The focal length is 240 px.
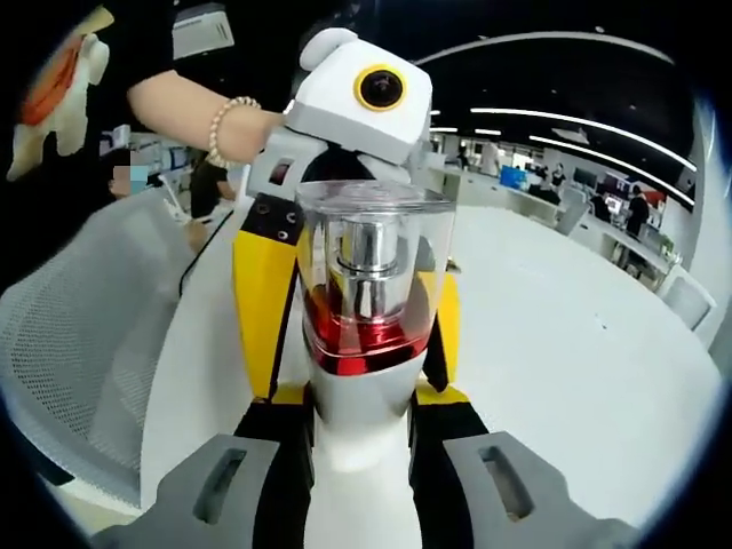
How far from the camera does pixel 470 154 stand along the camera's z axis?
14.119 feet

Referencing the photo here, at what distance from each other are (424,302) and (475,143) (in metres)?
5.683

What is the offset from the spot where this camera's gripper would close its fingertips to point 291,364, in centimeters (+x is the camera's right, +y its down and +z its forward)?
(-7.7, 2.7, 8.1)

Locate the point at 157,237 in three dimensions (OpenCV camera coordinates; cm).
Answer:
(-34.5, -6.5, 29.7)

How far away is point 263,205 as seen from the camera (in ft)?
0.327

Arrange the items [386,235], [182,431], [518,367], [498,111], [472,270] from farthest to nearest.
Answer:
[498,111] > [472,270] > [518,367] > [182,431] > [386,235]

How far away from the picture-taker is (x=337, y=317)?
0.211 ft

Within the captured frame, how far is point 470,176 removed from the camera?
9.124 feet

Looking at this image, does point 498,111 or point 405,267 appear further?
point 498,111

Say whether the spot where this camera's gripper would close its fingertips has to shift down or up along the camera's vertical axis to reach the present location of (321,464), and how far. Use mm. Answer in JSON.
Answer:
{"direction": "down", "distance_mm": 74}

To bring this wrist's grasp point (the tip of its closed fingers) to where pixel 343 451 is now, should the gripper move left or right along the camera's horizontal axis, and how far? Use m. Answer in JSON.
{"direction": "left", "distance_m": 0.020}

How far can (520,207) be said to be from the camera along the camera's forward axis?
2167 millimetres

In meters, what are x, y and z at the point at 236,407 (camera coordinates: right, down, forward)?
(-0.104, 0.108, 0.159)

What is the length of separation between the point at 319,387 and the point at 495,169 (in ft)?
16.952

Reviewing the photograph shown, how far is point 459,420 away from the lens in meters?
0.069

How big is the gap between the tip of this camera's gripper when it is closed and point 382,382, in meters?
0.060

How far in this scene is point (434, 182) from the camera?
11.753 feet

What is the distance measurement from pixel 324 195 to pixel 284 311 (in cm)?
4.5

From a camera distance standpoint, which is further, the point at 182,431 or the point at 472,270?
the point at 472,270

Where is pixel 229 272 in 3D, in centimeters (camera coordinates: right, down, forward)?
(-21.6, -0.5, 35.4)

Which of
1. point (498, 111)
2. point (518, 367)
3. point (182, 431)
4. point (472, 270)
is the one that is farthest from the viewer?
point (498, 111)

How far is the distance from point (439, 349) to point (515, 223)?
0.890m

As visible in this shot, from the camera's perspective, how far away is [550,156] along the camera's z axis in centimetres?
357.1

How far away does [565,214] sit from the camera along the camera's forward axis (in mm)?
1501

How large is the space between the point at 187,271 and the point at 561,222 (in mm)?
2373

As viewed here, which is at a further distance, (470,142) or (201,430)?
(470,142)

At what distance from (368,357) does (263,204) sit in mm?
80
